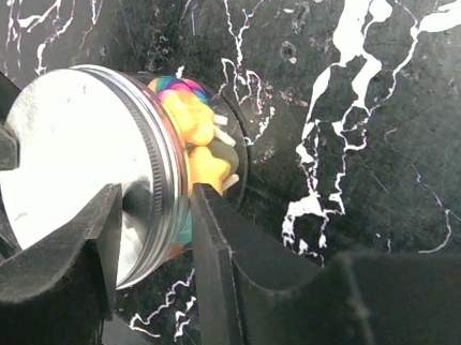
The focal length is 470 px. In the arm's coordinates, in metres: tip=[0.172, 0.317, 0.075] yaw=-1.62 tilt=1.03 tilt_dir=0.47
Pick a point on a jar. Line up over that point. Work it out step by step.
Jar: at (140, 132)
Going straight down, the gripper lands at: (156, 193)
Error right in the image ≈ -0.002 m
Error up in the image ≈ 0.020 m
Image right, in the arm's axes = (cos(yaw), sin(yaw)) = (cos(-1.62), sin(-1.62)) = (-0.049, -0.999)
Image up, in the arm's axes = (-sin(yaw), cos(yaw)) = (0.999, -0.049)
Move = error right × image right + error up × image up = -0.002 × (-0.049, -0.999) + 0.020 × (0.999, -0.049) = (0.020, 0.001) m
Target = tip + move = (0.172, 0.317) + (0.020, 0.001) = (0.192, 0.318) m
Length of the move = √(0.020² + 0.001²) = 0.02002 m
Lined up to begin with (within 0.02 m)? 0.02002 ≥ 0.02, so no
